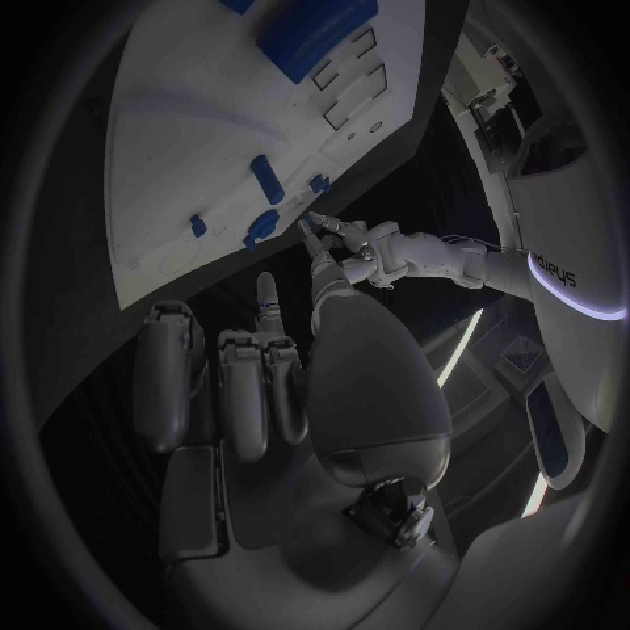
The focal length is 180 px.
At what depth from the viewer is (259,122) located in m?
0.10

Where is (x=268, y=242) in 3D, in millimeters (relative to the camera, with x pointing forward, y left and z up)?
(437, 110, 150)

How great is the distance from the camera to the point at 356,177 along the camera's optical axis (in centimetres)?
41.4

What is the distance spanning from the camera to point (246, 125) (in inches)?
3.67

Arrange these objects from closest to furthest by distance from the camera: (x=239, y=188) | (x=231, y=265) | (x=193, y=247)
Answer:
(x=239, y=188) → (x=193, y=247) → (x=231, y=265)

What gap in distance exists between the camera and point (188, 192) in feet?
0.34

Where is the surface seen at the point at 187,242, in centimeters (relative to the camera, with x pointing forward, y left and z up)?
(17.2, 14.7, 6.9)

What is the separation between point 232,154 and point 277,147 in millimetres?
47

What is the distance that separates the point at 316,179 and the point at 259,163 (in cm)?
15.1

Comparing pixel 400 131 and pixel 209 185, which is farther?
pixel 400 131

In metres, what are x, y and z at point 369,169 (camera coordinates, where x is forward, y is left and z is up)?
(0.416, -0.164, 0.323)

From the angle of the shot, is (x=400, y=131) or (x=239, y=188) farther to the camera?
(x=400, y=131)

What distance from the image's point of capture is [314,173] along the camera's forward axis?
243mm

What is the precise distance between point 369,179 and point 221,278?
1.719 ft

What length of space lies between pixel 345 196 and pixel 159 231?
0.55 m

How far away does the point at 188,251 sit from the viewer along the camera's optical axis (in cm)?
19.1

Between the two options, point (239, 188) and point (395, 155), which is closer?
point (239, 188)

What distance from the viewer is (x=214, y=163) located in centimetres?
10.0

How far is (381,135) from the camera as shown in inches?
9.50

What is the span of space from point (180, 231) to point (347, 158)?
0.895ft

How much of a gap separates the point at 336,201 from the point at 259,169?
44.7cm

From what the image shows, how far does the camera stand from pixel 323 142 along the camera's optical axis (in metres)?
0.19

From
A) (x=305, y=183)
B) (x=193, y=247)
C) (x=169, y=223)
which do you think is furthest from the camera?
(x=305, y=183)
